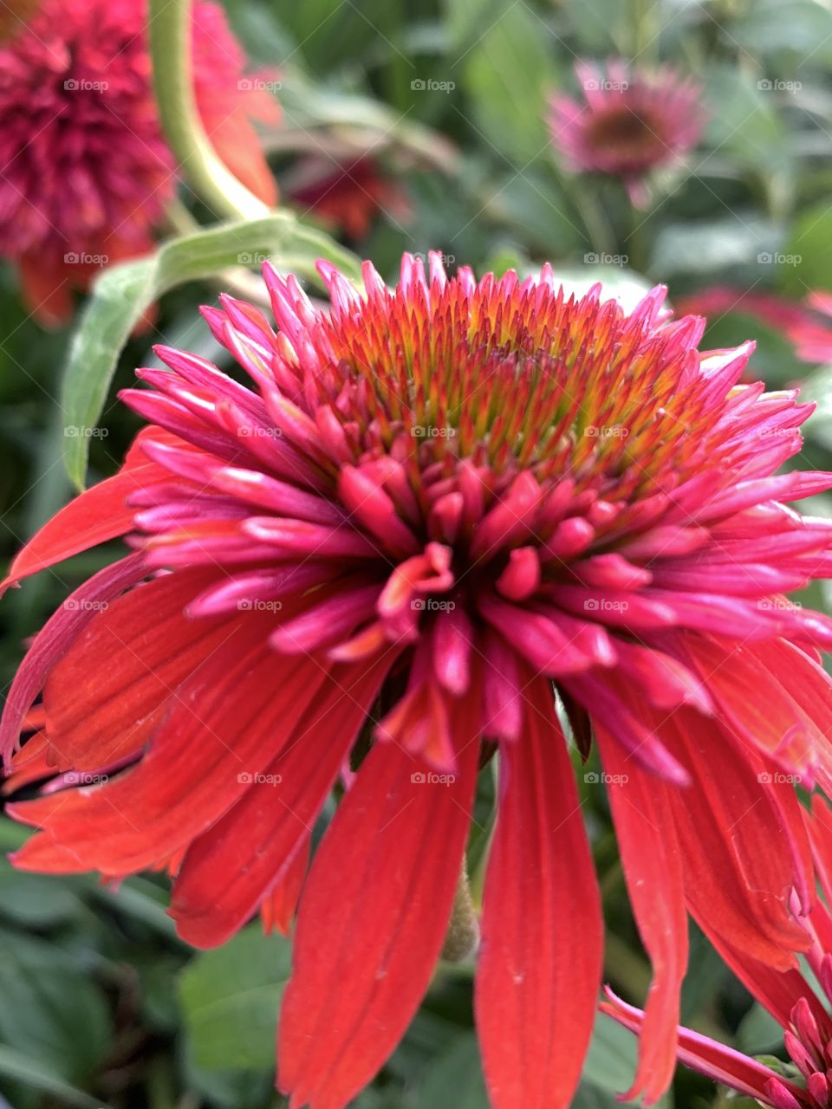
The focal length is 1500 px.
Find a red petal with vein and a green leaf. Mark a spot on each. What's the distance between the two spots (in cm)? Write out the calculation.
Red petal with vein: pixel (169, 777), depth ~ 15.0 cm
Green leaf: pixel (157, 281), depth ~ 19.8 cm
Offset in the image plane ~ 5.9 cm
Depth offset = 19.8 - 15.0 = 4.8 cm
Total distance = sqrt(offset in the image plane**2 + depth offset**2) = sqrt(5.9**2 + 4.8**2) = 7.6 cm
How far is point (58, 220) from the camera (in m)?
0.259
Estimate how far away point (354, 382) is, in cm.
16.6
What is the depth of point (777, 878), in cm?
15.1
